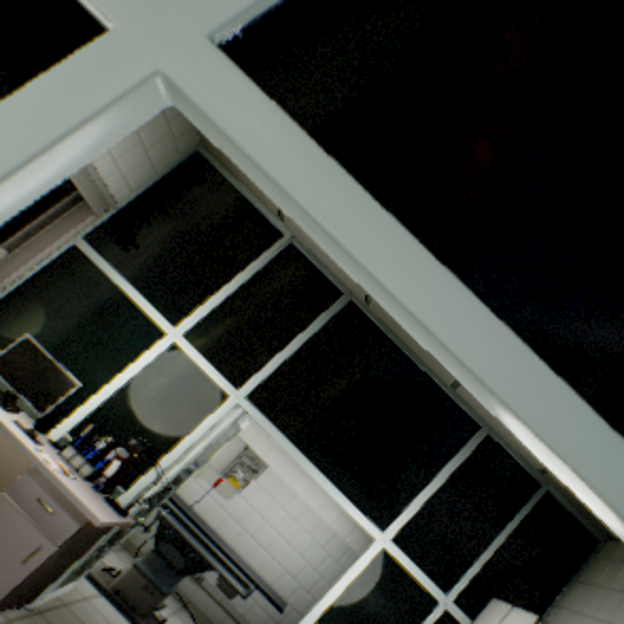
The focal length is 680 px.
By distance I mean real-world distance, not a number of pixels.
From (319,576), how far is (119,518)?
4.25 m

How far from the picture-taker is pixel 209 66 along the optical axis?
848 millimetres

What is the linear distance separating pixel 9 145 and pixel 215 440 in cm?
484

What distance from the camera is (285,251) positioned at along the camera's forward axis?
5.94m

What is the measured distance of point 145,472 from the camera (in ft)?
17.8

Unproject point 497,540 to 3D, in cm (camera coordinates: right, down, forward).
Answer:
(150, 183, 513)

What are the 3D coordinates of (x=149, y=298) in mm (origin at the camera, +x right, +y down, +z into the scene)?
(-1206, -82, 5838)

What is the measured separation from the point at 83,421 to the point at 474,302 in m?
5.20

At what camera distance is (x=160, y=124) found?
5666 millimetres

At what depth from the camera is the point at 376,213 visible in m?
0.79

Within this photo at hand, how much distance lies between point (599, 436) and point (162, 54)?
0.66m

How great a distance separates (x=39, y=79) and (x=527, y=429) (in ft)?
2.17

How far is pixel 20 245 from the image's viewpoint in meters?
5.81

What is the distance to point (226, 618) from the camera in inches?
330

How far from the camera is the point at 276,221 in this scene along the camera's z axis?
6.00m

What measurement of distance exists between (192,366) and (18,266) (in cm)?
147

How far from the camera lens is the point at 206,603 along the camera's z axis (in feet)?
27.7

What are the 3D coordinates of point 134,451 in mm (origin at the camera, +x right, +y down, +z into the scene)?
(-1164, 992, 5039)
